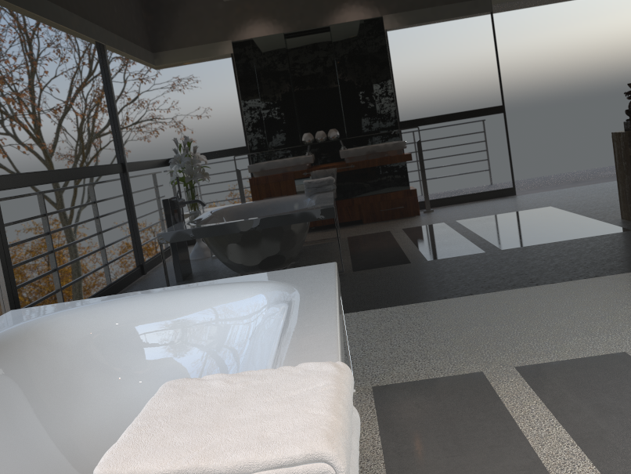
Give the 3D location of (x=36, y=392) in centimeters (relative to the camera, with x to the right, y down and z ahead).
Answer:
(-94, 52, 233)

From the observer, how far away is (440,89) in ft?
12.4

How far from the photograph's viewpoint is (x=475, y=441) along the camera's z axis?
2152 millimetres

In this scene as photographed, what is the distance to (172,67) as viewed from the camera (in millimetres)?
3788

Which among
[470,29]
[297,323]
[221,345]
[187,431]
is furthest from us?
[470,29]

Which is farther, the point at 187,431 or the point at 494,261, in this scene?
the point at 494,261

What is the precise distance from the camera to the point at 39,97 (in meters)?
3.83

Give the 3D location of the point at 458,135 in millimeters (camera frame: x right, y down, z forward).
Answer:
(783, -558, 3802)

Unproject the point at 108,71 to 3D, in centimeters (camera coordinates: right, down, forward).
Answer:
(-115, -92, 380)

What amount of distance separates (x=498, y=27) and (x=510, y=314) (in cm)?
154

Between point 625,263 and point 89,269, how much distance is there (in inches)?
118

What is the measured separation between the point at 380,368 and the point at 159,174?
5.67 feet

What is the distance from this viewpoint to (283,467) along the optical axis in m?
0.80

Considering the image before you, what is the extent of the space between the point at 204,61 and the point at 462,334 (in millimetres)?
1987

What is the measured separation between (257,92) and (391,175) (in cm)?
87

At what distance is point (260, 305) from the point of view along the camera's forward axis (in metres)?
2.44

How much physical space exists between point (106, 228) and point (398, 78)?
1.84 metres

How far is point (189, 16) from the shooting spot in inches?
148

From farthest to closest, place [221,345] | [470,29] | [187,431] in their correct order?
[470,29] → [221,345] → [187,431]

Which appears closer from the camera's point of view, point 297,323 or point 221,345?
point 297,323

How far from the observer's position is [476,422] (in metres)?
2.28

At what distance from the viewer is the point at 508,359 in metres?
2.82

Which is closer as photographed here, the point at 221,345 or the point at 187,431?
the point at 187,431
